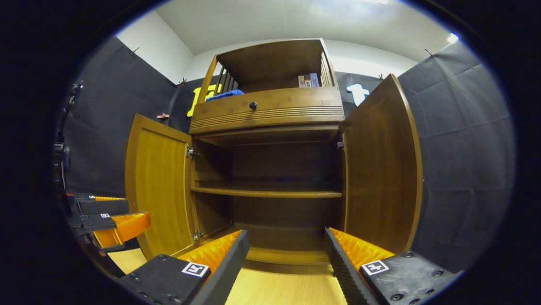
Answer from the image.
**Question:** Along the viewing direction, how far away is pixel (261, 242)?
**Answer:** It's about 23.8 in away.

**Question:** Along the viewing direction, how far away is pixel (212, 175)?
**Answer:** It's about 27.3 in away.

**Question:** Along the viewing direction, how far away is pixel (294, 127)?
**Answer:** It's about 18.8 in away.

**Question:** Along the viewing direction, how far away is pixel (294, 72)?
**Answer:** It's about 34.4 in away.

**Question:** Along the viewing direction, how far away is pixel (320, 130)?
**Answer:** It's about 18.6 in away.

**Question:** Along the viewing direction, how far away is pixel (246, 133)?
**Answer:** It's about 20.7 in away.

